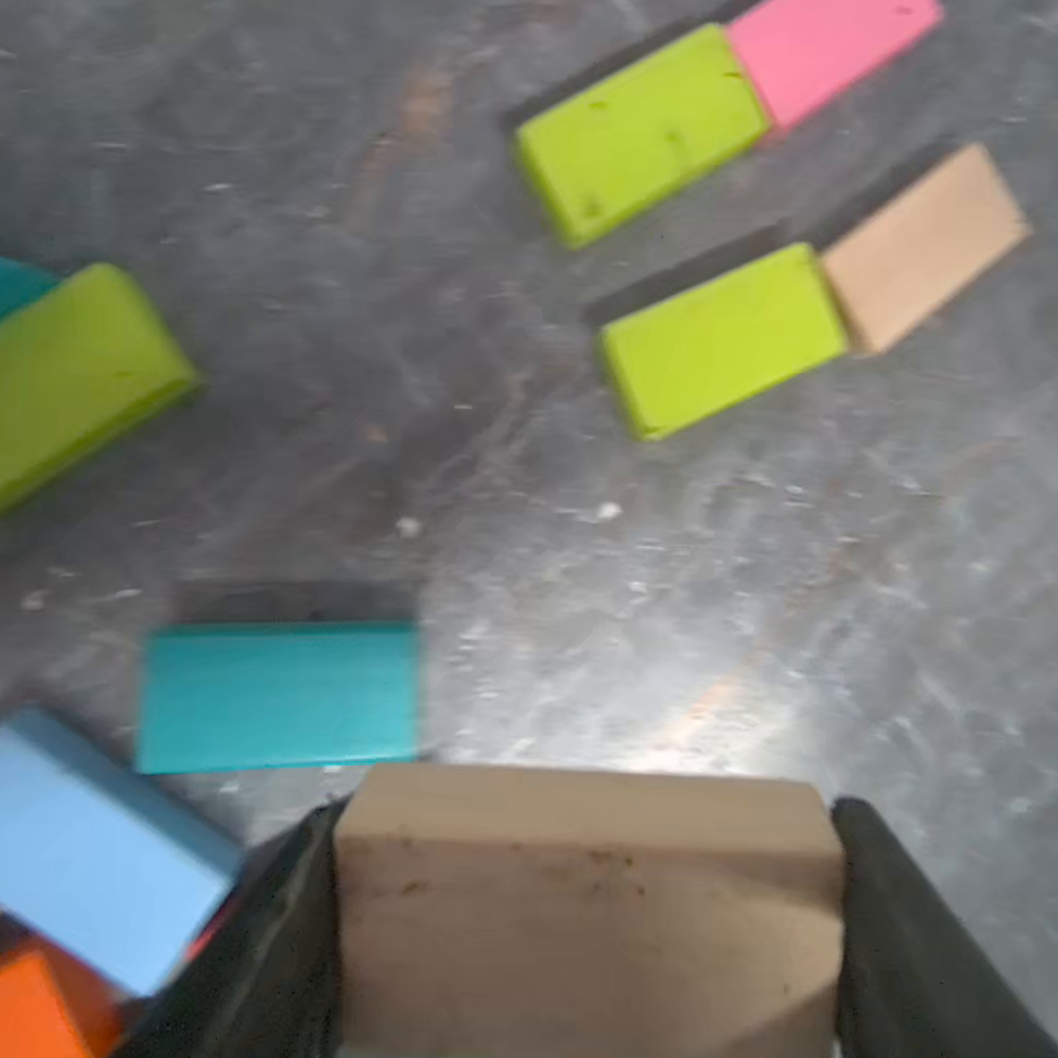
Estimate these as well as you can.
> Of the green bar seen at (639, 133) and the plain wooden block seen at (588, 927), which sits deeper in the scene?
the green bar
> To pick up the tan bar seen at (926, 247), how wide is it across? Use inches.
1.2 inches
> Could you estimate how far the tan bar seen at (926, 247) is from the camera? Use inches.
7.9 inches
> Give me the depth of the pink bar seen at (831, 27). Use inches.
7.8 inches
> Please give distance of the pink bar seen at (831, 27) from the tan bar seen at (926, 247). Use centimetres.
6.1 centimetres
